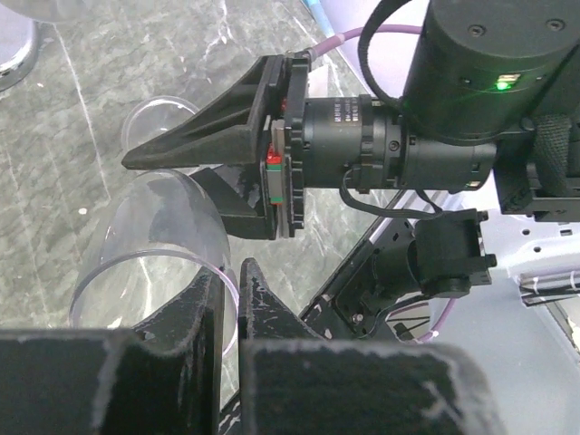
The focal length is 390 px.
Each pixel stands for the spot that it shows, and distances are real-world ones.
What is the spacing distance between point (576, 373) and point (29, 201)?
901 millimetres

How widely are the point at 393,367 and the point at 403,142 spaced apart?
0.20 meters

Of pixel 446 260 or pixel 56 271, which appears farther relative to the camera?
pixel 446 260

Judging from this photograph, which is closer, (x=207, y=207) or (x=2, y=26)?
(x=207, y=207)

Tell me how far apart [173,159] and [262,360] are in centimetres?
19.5

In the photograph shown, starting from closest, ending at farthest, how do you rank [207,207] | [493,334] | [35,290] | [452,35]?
[452,35] → [207,207] → [35,290] → [493,334]

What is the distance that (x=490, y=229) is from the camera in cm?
40.8

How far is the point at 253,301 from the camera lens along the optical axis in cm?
9.9

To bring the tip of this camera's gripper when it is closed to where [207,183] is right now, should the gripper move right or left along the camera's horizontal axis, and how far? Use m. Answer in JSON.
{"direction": "left", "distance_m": 0.032}

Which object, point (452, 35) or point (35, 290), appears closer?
point (452, 35)

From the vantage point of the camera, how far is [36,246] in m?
0.31

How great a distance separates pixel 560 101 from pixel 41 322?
0.36 metres

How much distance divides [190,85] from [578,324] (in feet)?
2.76

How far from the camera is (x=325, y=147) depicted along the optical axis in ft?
0.74

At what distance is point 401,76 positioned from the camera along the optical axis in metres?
0.66

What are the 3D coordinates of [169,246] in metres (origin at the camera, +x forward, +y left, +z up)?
(0.159, 0.051, -0.012)

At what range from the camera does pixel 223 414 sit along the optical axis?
91 millimetres

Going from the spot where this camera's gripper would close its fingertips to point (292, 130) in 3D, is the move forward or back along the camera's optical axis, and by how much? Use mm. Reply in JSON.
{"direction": "forward", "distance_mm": 59}

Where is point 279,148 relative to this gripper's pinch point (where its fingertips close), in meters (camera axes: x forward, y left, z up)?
(0.059, -0.015, 0.055)

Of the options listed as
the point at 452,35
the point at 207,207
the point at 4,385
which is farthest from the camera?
the point at 207,207

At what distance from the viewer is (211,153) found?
0.21 m

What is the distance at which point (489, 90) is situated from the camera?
17.0 centimetres

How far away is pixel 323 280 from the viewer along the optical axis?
18.66 inches

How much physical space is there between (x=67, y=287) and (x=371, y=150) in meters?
0.27

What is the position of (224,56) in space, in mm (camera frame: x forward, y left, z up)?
(496, 85, 206)

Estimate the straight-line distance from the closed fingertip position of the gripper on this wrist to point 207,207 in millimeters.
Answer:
71

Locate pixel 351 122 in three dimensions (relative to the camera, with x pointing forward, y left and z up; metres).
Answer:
(0.224, -0.034, 0.053)
